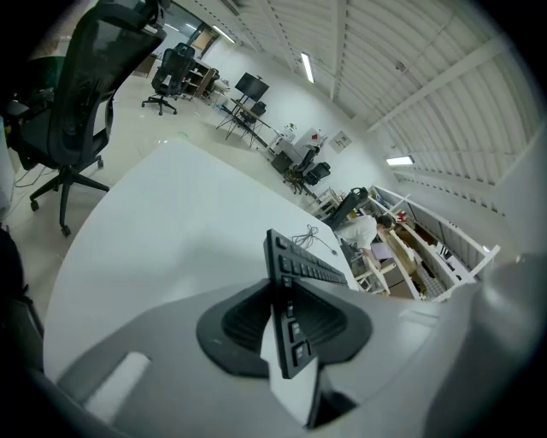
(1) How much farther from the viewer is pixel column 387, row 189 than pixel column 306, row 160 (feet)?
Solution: 2.0 ft behind.
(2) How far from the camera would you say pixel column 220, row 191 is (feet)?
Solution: 0.9 ft or so.
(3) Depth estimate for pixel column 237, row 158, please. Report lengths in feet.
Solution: Somewhere near 7.2 ft.
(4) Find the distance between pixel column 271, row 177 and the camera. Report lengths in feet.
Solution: Close to 8.9 ft.
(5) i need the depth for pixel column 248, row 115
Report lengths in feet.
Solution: Estimated at 11.6 ft.
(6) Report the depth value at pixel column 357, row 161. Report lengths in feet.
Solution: It's roughly 11.0 ft from the lens.
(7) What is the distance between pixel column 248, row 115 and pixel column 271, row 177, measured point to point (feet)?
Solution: Somewhere around 8.8 ft.
